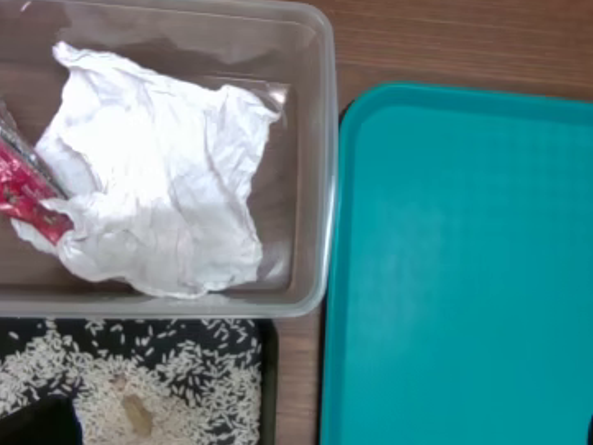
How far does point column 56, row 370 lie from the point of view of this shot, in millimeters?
376 millimeters

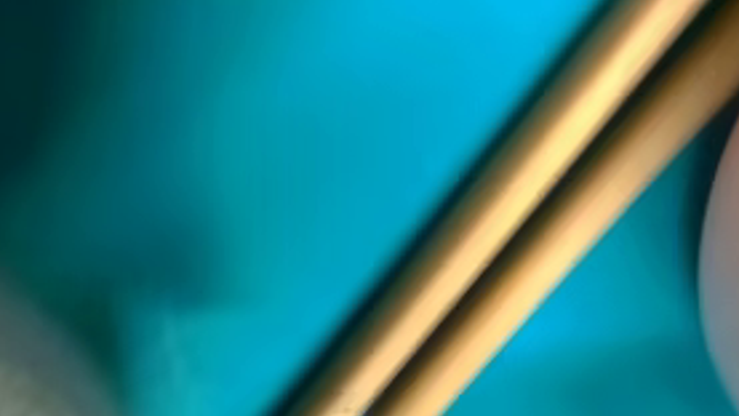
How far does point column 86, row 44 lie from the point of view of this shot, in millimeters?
92 millimeters

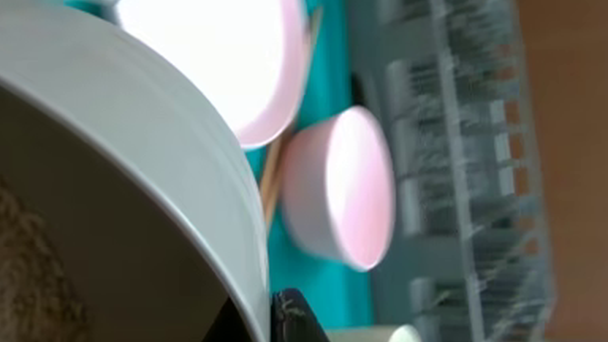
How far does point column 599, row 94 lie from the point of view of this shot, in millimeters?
1002 millimeters

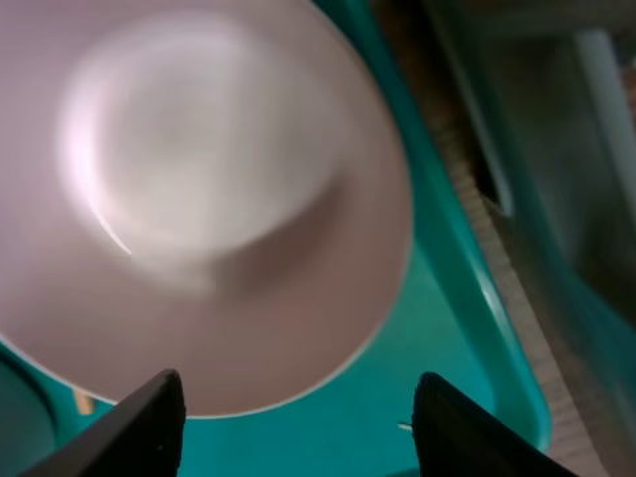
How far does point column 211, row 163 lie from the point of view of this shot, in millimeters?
137 millimeters

